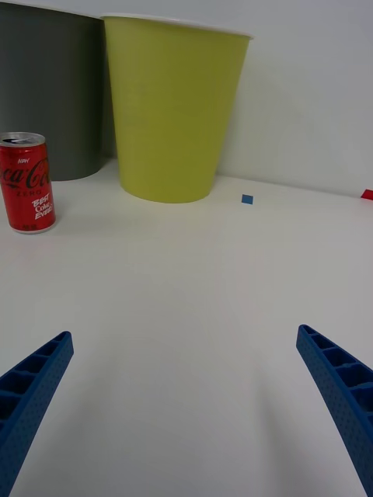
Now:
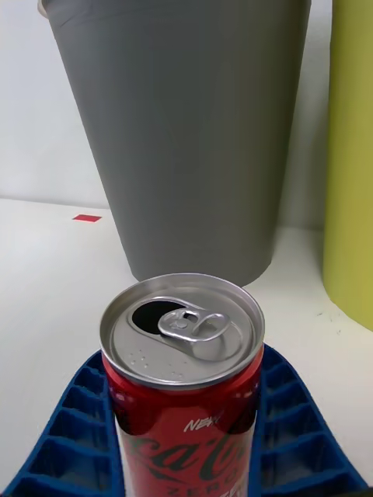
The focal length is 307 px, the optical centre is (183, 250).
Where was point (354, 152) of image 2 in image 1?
[114, 105]
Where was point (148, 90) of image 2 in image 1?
[15, 59]
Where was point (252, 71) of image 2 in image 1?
[69, 60]
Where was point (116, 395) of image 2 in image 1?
out of view
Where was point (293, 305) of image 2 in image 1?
[99, 186]
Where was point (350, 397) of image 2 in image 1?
[107, 209]
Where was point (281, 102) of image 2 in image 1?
[89, 78]
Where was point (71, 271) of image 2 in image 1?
out of view
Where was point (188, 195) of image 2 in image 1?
[39, 118]
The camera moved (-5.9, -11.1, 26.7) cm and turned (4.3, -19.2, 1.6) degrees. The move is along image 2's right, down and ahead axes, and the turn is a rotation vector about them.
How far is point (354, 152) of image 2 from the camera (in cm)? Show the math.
Same point in image 1: (114, 105)
Lens distortion: small
Corrected for the turn = (114, 105) rotated by (-4.3, 19.2, -1.6) degrees = (215, 135)
Shift in x = 215 - 354 = -139 px
Pixels from centre = 215 - 183 = 32 px
Depth = (focal length * move right - pixels from centre * move ahead) / shift = (307 * (-5.9) - 32 * 26.7) / (-139) = (-1811.3 - 854.4) / (-139) = -2665.7 / (-139) = 19.2 cm
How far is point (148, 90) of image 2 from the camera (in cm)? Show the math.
Same point in image 1: (15, 59)
Lens distortion: too large to triangulate
Depth by eye ≈ 18.6 cm
